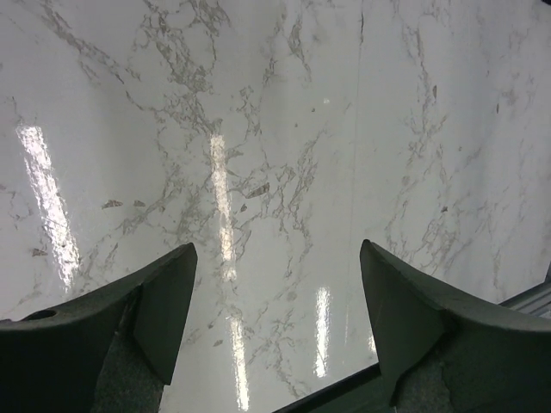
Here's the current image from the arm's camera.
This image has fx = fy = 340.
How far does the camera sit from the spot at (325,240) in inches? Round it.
The distance between the lens and the spot at (325,240) is 15 inches.
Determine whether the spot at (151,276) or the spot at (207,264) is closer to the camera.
Measured from the camera, the closer of the spot at (151,276) and the spot at (207,264) is the spot at (151,276).
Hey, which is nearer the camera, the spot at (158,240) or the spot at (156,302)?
Checking the spot at (158,240) against the spot at (156,302), the one with less depth is the spot at (156,302).
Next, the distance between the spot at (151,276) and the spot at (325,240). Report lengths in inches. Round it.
A string stretched from the spot at (151,276) to the spot at (325,240) would measure 11 inches.
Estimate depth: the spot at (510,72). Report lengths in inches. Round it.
Seen from the camera, the spot at (510,72) lies at a depth of 17 inches.
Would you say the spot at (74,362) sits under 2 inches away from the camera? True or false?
false
